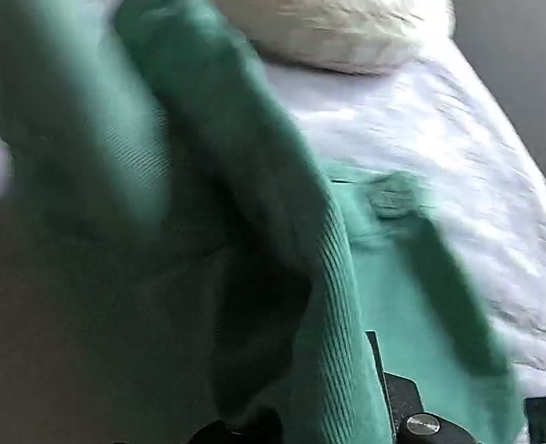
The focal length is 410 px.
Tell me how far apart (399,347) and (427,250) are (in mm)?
90

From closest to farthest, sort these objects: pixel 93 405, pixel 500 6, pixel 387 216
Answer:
1. pixel 93 405
2. pixel 387 216
3. pixel 500 6

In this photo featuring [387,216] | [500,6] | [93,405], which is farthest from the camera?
[500,6]

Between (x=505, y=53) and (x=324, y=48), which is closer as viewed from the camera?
(x=324, y=48)

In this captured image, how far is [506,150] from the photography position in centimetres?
48.5

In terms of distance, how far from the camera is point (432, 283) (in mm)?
335

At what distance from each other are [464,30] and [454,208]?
939 mm

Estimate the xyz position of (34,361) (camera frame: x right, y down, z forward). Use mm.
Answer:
(-179, 98, 255)

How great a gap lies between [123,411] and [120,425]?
1.0cm

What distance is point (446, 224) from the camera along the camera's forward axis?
0.388 m

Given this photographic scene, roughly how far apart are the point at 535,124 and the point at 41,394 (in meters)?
1.200

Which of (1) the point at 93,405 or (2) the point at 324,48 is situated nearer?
(1) the point at 93,405

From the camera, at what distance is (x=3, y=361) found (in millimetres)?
247

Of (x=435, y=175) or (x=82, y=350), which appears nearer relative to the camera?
(x=82, y=350)

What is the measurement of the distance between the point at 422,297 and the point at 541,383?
0.540 feet

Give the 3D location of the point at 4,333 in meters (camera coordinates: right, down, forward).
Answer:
(-0.207, 0.080, 0.256)

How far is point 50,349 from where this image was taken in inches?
10.30

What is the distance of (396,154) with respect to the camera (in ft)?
1.389

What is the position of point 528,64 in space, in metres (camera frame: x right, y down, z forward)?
(0.685, -0.448, 0.916)

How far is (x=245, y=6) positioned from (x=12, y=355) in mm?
379

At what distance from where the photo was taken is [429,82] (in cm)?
51.5

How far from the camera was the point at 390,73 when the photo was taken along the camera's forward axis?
0.500m

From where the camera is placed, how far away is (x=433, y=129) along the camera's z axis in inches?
18.35
